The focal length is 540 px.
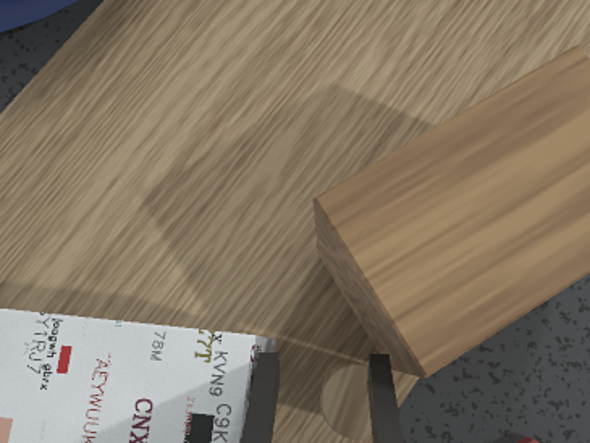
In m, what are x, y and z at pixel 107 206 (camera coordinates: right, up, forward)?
(-0.082, 0.006, 0.243)

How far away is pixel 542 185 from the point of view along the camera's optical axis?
14.7 cm

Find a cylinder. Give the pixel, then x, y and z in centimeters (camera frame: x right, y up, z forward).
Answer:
(346, 400), at (1.7, -6.0, 17.6)

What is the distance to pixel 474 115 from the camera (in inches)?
6.02

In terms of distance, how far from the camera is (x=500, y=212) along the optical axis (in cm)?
14.6

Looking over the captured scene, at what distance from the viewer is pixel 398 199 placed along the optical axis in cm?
14.8

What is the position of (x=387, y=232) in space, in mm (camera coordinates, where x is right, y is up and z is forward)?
(25, -3, 146)

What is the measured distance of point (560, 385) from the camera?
21.3cm

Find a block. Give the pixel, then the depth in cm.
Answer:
[493,212], 14.6 cm

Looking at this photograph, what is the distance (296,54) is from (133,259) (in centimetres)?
11.9

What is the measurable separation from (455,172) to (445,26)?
0.441ft

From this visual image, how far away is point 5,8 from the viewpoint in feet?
0.822

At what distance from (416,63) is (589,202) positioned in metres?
0.129

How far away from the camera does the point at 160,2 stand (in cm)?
26.6

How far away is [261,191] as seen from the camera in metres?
0.241
